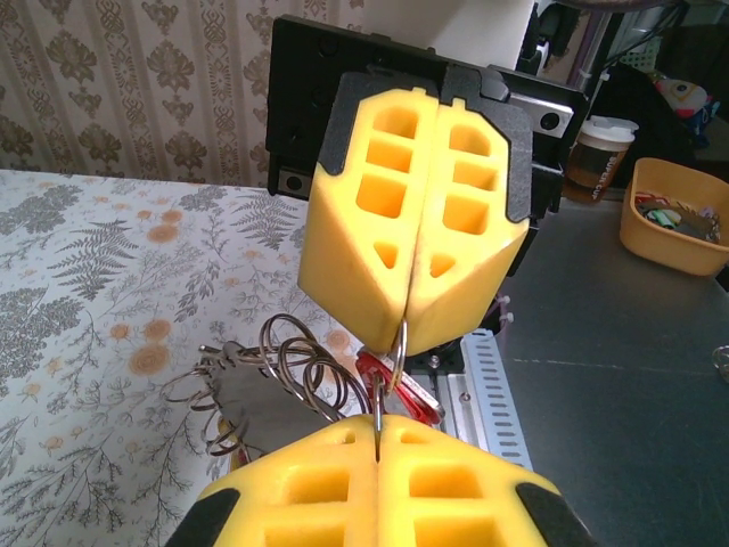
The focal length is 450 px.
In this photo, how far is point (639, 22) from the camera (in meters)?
0.602

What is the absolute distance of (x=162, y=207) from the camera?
66.2cm

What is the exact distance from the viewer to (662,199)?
0.787m

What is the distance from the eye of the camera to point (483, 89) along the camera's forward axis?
123mm

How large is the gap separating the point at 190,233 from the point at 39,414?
292mm

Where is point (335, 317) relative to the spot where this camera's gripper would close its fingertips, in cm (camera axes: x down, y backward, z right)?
(-2.4, -0.9, -0.9)

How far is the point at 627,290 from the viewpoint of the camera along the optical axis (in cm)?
62.6

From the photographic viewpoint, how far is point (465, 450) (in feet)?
0.241

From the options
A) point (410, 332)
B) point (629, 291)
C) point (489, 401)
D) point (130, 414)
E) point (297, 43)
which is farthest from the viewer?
point (629, 291)

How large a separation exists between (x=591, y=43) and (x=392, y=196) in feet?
2.279

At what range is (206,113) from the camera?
70.5 centimetres

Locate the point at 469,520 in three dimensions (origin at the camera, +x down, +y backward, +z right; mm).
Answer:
(33, -59, 13)

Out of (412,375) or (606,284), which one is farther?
(606,284)

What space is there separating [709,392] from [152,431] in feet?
1.970

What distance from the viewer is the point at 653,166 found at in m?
0.783

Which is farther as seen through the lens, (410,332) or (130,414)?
(130,414)

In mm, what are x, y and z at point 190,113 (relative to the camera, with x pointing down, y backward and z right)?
(-257, -705, -284)

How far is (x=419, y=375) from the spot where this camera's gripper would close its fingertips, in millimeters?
404

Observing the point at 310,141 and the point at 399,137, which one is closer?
the point at 399,137

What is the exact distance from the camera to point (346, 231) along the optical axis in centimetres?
9.1

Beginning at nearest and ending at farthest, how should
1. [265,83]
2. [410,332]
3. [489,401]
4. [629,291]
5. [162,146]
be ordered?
1. [410,332]
2. [489,401]
3. [629,291]
4. [265,83]
5. [162,146]

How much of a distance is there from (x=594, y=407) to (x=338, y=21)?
1.947 feet

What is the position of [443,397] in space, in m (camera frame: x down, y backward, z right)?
(0.130, -0.468, 0.079)

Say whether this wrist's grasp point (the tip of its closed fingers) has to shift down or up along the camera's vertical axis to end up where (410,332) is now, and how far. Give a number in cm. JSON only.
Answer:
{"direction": "up", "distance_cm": 2.3}

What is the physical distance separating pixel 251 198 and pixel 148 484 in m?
0.442

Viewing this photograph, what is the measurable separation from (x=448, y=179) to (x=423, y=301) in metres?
0.033

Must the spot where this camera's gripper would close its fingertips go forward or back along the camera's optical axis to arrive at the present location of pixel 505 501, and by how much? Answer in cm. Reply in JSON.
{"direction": "back", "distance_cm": 3.4}
